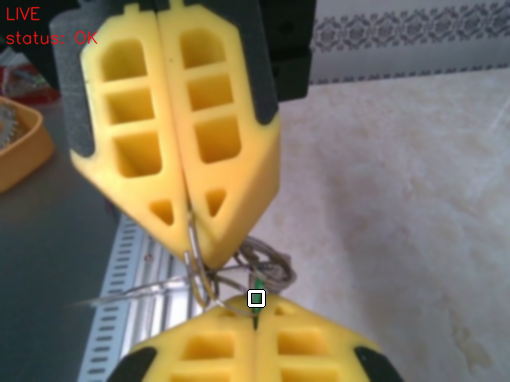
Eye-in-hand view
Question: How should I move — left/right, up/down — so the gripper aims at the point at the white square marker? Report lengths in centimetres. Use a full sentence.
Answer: For the TCP to aim directly at the point at the white square marker, the required in-plane correction is 0.0 cm left and 1.0 cm up.

